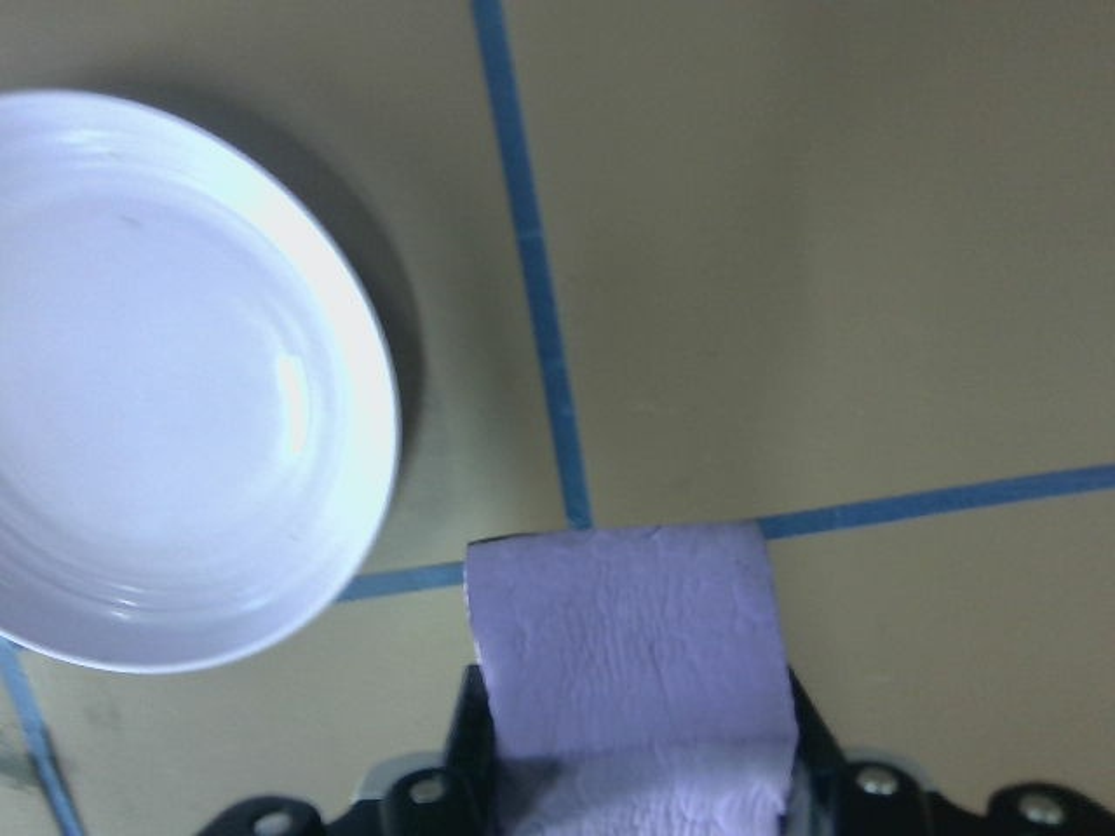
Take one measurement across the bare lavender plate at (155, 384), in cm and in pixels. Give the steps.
Physical size ≈ 19.2 cm
Edges: (200, 129), (200, 669)
Size in pixels = 669 - 129 = 540 px
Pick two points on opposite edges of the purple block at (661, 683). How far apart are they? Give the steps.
Physical size ≈ 5.0 cm
Edges: (487, 694), (788, 676)
Size in pixels = √((788 - 487)² + (694 - 676)²) = 302 px
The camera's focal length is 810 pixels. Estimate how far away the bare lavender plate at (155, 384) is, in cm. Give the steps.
Depth = focal length × physical size / size in pixels = 810 × 19.2 / 540 = 28.8 cm
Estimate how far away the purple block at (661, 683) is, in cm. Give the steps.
Depth = focal length × physical size / size in pixels = 810 × 5.0 / 302 = 13.4 cm
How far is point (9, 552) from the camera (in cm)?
30.1
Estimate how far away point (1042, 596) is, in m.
0.321
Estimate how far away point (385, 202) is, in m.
0.279
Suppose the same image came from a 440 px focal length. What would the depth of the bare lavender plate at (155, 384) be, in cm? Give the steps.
Depth = focal length × physical size / size in pixels = 440 × 19.2 / 540 = 15.6 cm
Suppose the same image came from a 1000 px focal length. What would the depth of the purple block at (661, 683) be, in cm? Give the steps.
Depth = focal length × physical size / size in pixels = 1000 × 5.0 / 302 = 16.6 cm
